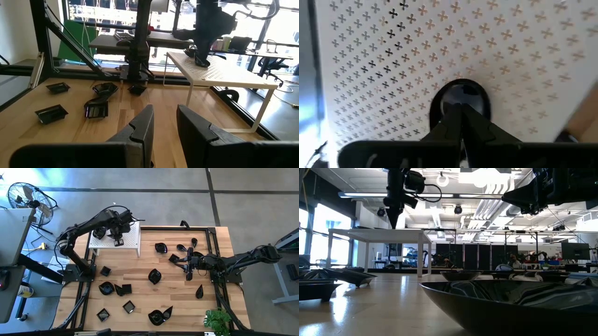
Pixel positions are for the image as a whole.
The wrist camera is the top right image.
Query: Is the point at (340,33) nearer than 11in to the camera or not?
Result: yes
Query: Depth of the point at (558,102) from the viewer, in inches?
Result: It's roughly 4.2in from the lens.
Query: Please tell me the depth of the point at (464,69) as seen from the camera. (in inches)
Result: It's roughly 4.5in from the lens.
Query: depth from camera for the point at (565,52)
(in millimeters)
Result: It's roughly 96mm from the lens.
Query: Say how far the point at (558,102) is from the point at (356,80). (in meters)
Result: Just about 0.175m.
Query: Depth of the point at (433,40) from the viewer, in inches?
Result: The point at (433,40) sits about 4.5in away.
